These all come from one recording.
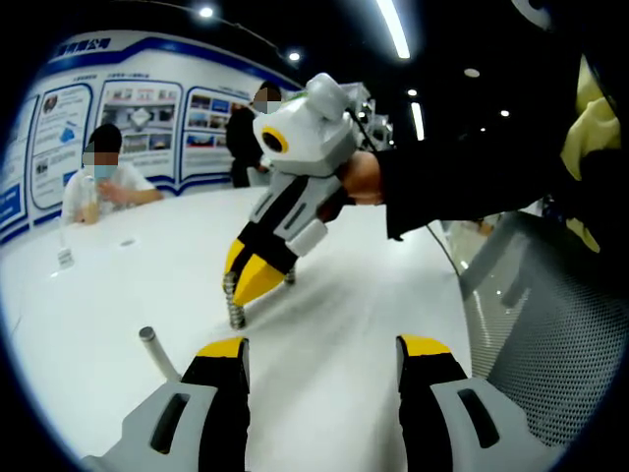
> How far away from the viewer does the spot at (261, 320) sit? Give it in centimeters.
roughly 19.6 cm
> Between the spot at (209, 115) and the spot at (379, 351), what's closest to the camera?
the spot at (379, 351)
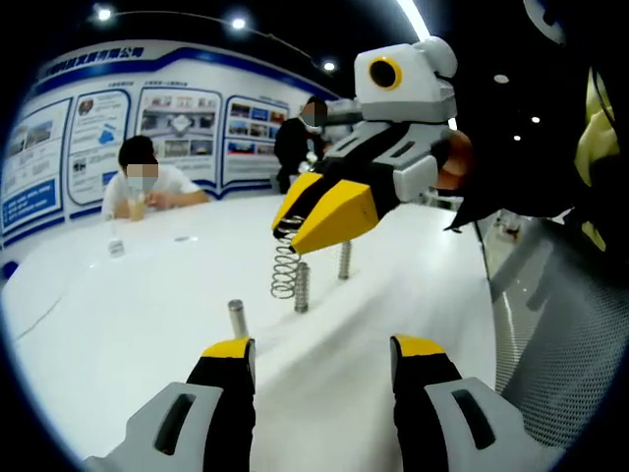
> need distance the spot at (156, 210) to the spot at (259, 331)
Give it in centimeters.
roughly 93.5 cm
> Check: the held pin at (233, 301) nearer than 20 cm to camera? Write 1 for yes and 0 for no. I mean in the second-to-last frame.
1
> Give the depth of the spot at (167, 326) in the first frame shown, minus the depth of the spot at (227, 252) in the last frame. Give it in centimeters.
-21.7 cm
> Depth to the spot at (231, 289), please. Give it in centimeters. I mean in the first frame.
roughly 16.4 cm
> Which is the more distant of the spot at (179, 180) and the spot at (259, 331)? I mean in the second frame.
the spot at (179, 180)
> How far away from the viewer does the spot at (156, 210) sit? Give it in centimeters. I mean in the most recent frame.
roughly 75.6 cm
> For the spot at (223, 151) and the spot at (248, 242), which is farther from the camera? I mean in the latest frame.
the spot at (223, 151)
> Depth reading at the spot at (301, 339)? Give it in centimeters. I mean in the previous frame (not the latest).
roughly 17.7 cm
